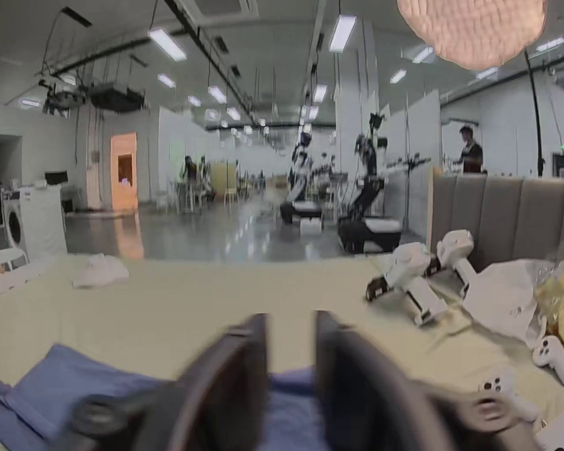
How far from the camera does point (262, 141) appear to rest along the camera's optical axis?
7.153 m

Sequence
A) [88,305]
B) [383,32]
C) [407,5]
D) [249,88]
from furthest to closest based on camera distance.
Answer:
[249,88]
[383,32]
[407,5]
[88,305]

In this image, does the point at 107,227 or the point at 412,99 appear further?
the point at 412,99

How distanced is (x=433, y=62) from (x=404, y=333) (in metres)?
8.263

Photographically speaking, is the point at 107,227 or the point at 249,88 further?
the point at 249,88

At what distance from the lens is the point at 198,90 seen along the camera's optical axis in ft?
22.405

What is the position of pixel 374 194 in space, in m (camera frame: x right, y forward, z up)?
(1.007, 2.575, 0.335)

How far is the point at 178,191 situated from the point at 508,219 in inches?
263.28

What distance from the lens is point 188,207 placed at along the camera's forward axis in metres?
6.075

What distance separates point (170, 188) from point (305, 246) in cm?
517.2

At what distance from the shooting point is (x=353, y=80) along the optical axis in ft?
17.359

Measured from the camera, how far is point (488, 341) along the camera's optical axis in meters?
0.384

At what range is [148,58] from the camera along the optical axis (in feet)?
17.377

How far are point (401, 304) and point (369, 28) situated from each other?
6920 mm

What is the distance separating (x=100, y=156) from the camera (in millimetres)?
6160

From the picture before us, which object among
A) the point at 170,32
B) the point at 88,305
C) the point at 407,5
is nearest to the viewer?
the point at 88,305

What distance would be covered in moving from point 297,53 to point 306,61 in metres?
0.430

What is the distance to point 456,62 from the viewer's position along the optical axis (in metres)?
0.853

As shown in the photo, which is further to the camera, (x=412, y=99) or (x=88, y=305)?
(x=412, y=99)

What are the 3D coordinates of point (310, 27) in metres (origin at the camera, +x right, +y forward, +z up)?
(0.663, 4.951, 5.040)

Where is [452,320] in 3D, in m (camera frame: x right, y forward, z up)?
(0.413, 0.486, -0.242)

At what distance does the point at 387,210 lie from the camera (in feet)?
13.343

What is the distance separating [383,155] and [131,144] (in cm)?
703.3
